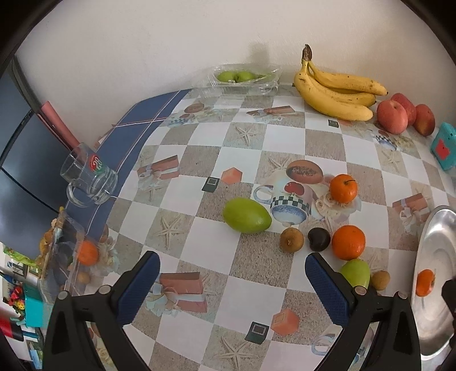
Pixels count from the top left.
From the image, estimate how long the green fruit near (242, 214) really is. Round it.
5 cm end to end.

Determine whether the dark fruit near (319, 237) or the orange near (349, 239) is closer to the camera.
The orange is closer.

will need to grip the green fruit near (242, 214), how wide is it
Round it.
Somewhere near 4 cm.

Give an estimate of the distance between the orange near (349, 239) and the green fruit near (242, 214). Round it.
Approximately 12 cm.

